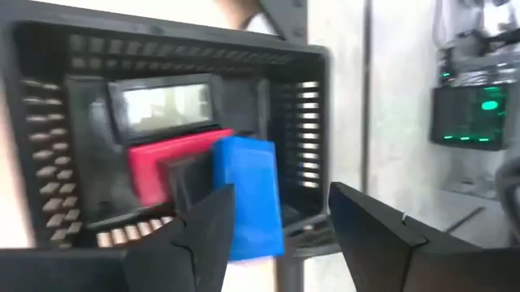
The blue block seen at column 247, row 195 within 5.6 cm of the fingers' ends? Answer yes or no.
yes

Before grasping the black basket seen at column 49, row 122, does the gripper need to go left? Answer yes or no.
yes

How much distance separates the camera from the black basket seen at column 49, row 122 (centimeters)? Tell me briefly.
Somewhere near 11.0 cm.

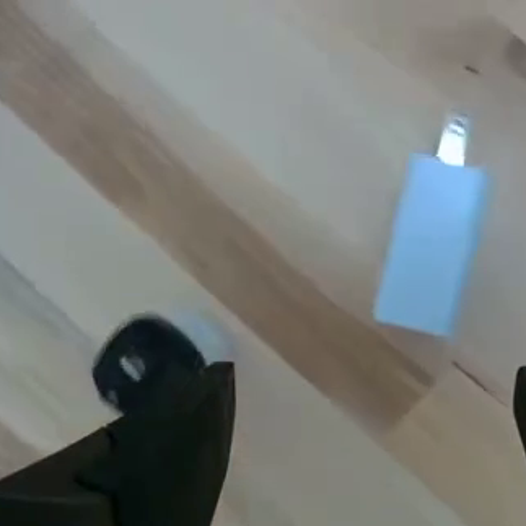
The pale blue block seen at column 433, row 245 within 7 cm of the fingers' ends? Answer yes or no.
yes

